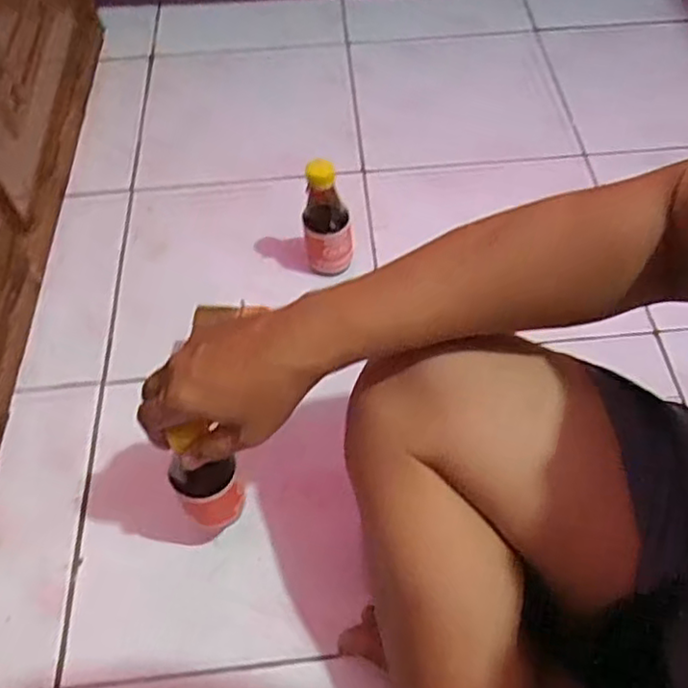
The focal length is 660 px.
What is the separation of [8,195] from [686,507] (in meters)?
0.78

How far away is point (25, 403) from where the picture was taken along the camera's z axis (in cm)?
72.6

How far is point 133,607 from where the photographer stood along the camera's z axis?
1.911 ft

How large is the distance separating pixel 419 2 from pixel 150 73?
0.44 m

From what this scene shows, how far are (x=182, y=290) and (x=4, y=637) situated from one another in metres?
0.41

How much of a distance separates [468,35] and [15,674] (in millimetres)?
1039

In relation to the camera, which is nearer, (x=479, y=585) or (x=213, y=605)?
(x=479, y=585)

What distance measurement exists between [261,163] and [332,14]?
41.1cm

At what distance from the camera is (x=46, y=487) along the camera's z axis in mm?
659

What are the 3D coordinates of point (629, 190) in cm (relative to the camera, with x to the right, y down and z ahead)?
(17.3, -9.3, 39.3)

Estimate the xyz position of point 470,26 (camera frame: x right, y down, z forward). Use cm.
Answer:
(20.4, -50.5, 107.8)

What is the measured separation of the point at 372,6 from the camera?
3.764 ft

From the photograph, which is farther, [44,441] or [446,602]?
[44,441]

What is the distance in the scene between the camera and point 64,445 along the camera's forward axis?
68.2 cm

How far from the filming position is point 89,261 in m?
0.84

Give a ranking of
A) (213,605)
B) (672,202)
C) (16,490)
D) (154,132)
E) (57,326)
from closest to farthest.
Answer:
(672,202) < (213,605) < (16,490) < (57,326) < (154,132)

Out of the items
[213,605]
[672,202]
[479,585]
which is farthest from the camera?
[213,605]

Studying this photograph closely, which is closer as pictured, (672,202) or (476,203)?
(672,202)

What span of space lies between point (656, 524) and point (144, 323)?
0.58 meters

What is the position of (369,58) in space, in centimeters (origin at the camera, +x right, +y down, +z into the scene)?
(4.2, -44.5, 106.6)

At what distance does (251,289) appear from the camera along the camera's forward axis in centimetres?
80.6

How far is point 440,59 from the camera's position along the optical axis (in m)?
1.07

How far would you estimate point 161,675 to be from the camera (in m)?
0.55
